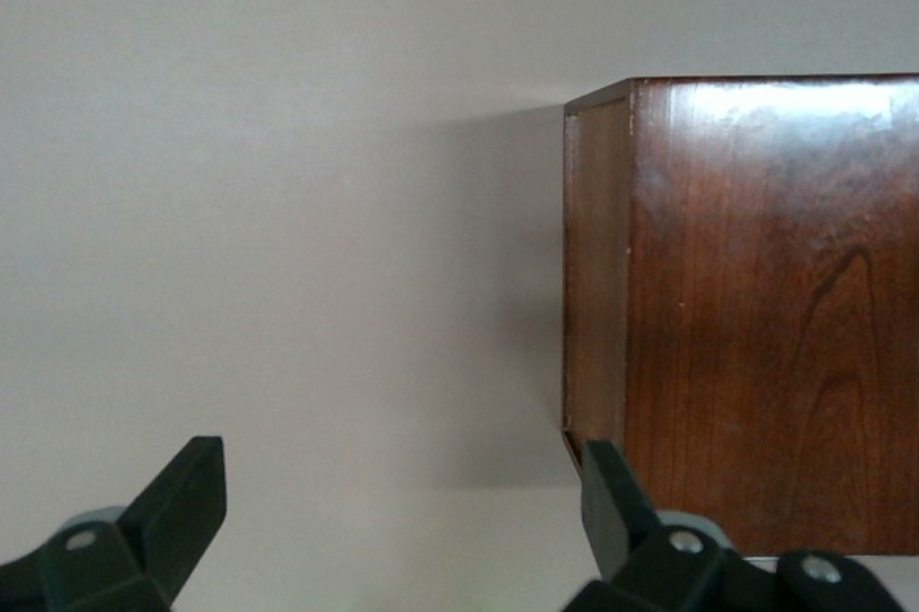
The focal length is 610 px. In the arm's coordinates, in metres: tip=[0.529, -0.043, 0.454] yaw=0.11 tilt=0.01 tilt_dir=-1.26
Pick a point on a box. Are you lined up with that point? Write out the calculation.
Box: pixel (751, 314)
Where the gripper would land: (430, 257)
Gap right in the picture ≈ 0.222 m
Gap up in the picture ≈ -0.019 m
Picture right, in the arm's axes = (cos(yaw), sin(yaw)) = (cos(0.11), sin(0.11)) = (0.994, 0.110)
Picture up, in the arm's axes = (-sin(yaw), cos(yaw)) = (-0.110, 0.994)
Move = gap right * picture right + gap up * picture up = 0.222 * (0.994, 0.110) + (-0.019) * (-0.110, 0.994) = (0.223, 0.006) m
New position = tip + move = (0.529, -0.043) + (0.223, 0.006) = (0.752, -0.037) m
Distance to move = sqrt(0.223^2 + 0.006^2) = 0.223 m
Lined up (within 0.02 m)? 0.223 >= 0.02, so no
